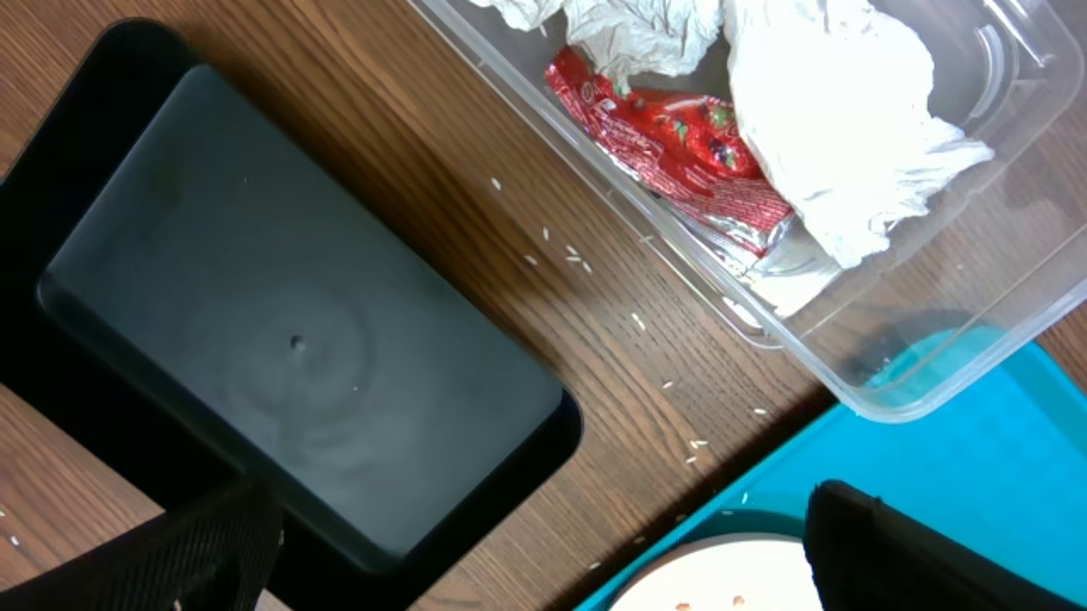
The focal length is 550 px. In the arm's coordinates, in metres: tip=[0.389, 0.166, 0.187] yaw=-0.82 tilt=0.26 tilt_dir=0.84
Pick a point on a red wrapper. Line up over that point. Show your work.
Red wrapper: at (666, 133)
Spot straight below the gripper: (551, 300)
Gap right in the image: about 0.048 m
Gap up in the image: about 0.079 m
Image right, in the arm's axes = (cos(yaw), sin(yaw)) = (cos(-0.82), sin(-0.82)) = (0.682, -0.731)
Image up, in the arm's axes = (-sin(yaw), cos(yaw)) = (0.731, 0.682)
Move = gap right * image right + gap up * image up = 0.048 * (0.682, -0.731) + 0.079 * (0.731, 0.682) = (0.090, 0.019) m
New position = tip + move = (0.389, 0.166) + (0.090, 0.019) = (0.479, 0.185) m
Length of the move = sqrt(0.090^2 + 0.019^2) = 0.092 m
Lined up already (within 0.02 m)? 0.092 >= 0.02, so no
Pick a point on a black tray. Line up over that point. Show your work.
Black tray: at (160, 450)
Spot straight below the gripper: (551, 300)
Gap right in the image: about -0.211 m
Gap up in the image: about -0.086 m
Image right, in the arm's axes = (cos(yaw), sin(yaw)) = (cos(-0.82), sin(-0.82)) = (0.682, -0.731)
Image up, in the arm's axes = (-sin(yaw), cos(yaw)) = (0.731, 0.682)
Move = gap right * image right + gap up * image up = -0.211 * (0.682, -0.731) + (-0.086) * (0.731, 0.682) = (-0.207, 0.096) m
New position = tip + move = (0.389, 0.166) + (-0.207, 0.096) = (0.182, 0.262) m
Length of the move = sqrt((-0.207)^2 + 0.096^2) = 0.228 m
Lined up already (within 0.02 m)? 0.228 >= 0.02, so no
